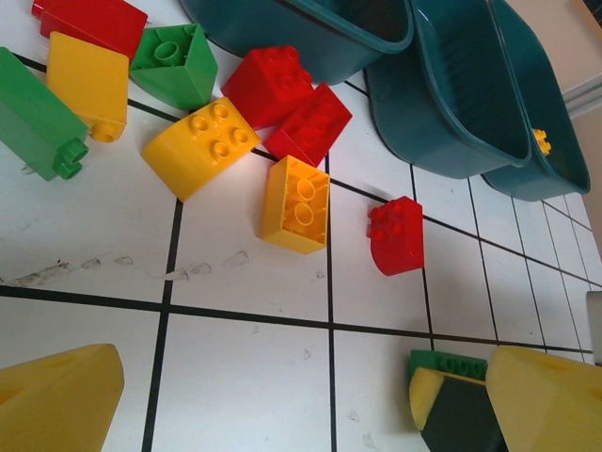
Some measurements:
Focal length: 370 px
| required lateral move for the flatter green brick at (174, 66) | left |
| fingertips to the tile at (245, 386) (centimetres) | 10 |
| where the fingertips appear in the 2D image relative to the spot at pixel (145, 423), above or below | above |
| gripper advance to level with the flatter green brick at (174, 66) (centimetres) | 13 |
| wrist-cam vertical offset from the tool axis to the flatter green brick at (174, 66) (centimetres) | up: 6 |
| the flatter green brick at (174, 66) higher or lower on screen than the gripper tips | higher |
